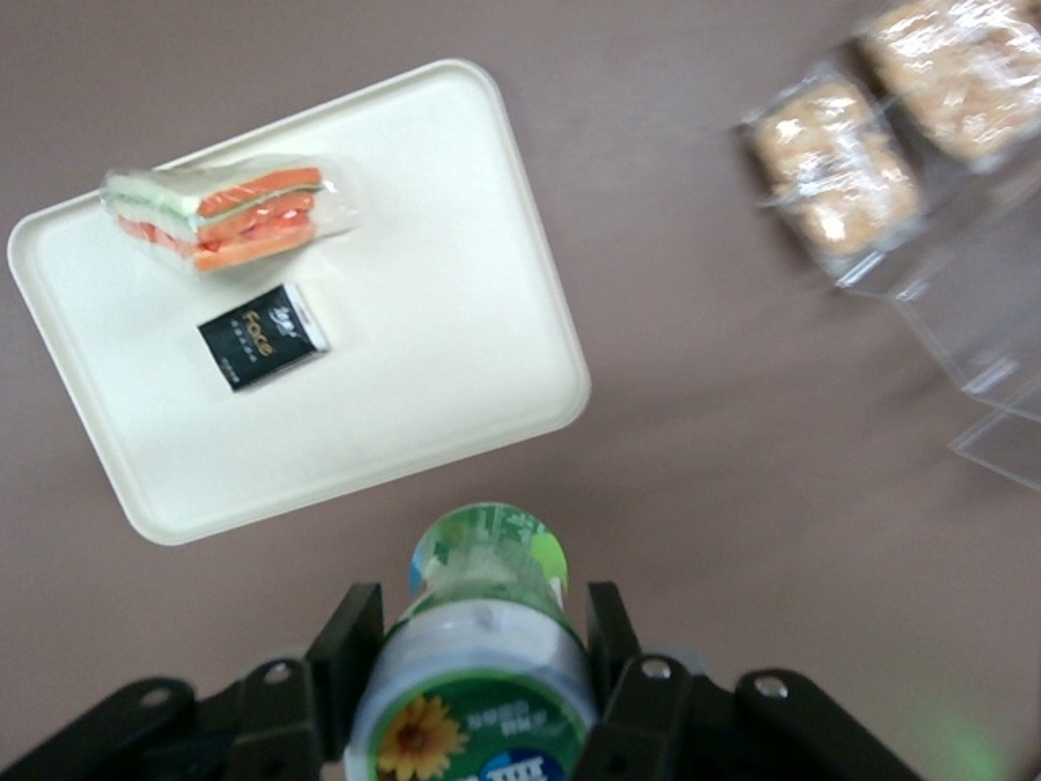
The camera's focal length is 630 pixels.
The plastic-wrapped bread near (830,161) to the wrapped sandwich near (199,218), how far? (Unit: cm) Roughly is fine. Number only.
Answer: 38
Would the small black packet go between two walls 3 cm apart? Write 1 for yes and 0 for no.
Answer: 0
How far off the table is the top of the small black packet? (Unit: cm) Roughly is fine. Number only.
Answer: 3
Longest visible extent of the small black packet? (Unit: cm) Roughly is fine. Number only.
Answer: 7
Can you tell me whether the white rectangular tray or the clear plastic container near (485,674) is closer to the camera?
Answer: clear plastic container
